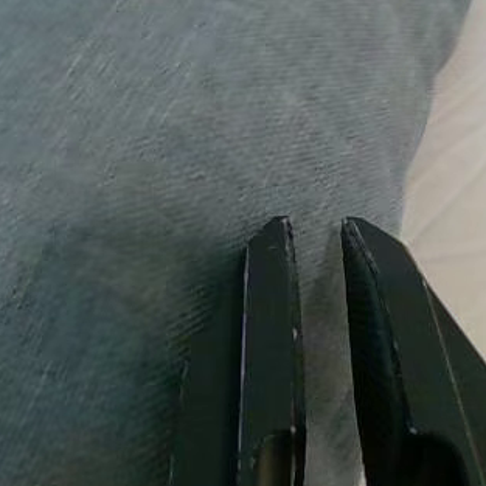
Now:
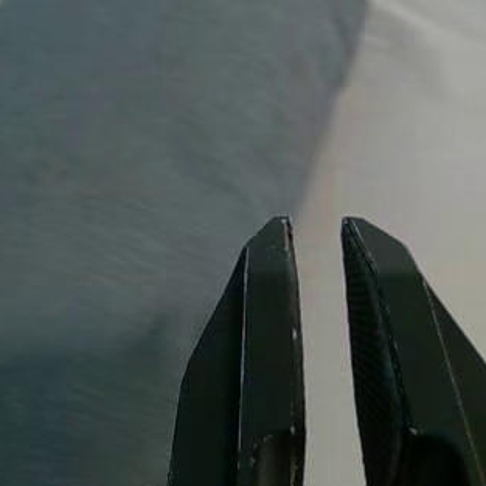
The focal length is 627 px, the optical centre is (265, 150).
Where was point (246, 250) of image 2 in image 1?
on the gripper
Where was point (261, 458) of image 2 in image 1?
on the gripper
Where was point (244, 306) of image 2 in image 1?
on the gripper
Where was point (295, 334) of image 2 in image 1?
on the gripper
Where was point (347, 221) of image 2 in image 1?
on the gripper
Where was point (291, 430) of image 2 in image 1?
on the gripper
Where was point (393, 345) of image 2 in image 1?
on the gripper
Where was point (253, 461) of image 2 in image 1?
on the gripper
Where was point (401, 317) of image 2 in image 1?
on the gripper
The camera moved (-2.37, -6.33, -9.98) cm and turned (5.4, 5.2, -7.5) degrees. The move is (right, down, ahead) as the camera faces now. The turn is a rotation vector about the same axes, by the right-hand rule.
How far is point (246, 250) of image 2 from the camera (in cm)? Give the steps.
Same point in image 1: it moves with the camera, so can't triangulate
Depth by eye ~ 9.7 cm
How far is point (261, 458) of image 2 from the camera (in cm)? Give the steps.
Same point in image 1: it moves with the camera, so can't triangulate
Depth by eye ~ 6.5 cm
